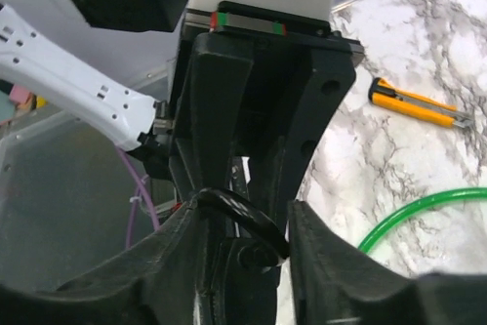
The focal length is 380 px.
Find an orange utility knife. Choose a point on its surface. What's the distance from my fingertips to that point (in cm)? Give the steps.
Where the fingertips would meet: at (250, 209), depth ≈ 14.9 cm
Orange utility knife: at (417, 106), depth ≈ 49.9 cm
Ahead = object depth - fingertip depth = 49.9 - 14.9 = 35.0 cm
Right of the fingertips ≈ 20.4 cm
Down from the fingertips ≈ -8.8 cm
Total distance = √(ahead² + right² + down²) = √(35.0² + 20.4² + (-8.8)²) = 41.5 cm
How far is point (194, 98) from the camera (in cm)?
15.1
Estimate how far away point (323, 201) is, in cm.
50.2
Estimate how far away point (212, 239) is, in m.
0.18
